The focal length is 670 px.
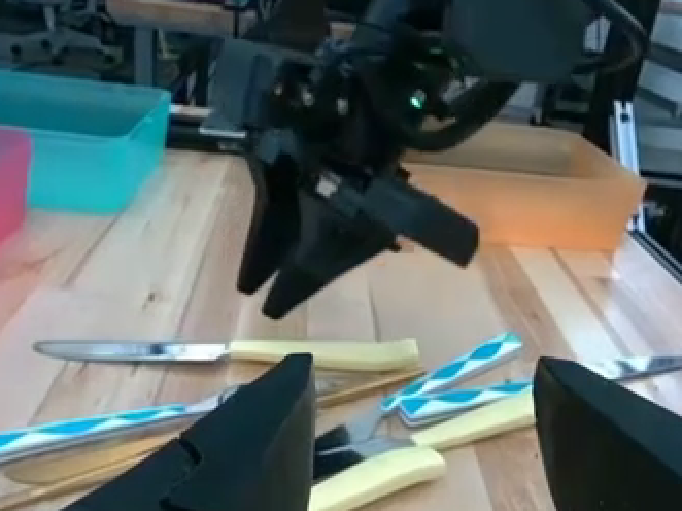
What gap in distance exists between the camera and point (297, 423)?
0.287 feet

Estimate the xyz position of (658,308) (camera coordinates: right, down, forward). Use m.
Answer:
(0.245, 0.041, 0.504)

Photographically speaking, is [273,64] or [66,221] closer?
[273,64]

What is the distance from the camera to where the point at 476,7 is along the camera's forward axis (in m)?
0.252

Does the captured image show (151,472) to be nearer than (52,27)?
Yes

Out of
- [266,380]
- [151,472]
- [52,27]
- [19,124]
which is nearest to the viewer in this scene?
[151,472]

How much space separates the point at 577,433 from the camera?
8.7 cm

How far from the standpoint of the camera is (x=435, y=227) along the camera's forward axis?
286mm

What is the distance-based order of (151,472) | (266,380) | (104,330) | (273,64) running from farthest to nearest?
(104,330) > (273,64) > (266,380) > (151,472)

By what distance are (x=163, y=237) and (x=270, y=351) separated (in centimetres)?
17.4

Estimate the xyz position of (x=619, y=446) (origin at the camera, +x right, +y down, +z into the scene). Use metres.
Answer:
(0.032, 0.022, 0.076)

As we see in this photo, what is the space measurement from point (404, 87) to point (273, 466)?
0.260m

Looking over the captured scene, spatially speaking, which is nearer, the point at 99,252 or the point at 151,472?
the point at 151,472

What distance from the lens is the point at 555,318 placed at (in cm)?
46.7

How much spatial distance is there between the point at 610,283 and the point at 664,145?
3.655 meters

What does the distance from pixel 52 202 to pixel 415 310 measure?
300mm

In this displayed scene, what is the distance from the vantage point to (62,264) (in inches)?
18.01

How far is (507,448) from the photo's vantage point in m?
0.335

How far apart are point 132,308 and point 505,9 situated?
28.2 centimetres

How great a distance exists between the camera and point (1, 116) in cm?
66.9

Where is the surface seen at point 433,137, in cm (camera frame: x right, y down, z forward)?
(4.4, -5.6, 31.4)

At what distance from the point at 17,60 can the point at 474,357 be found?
4.139 m

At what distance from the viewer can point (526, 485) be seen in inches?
12.27
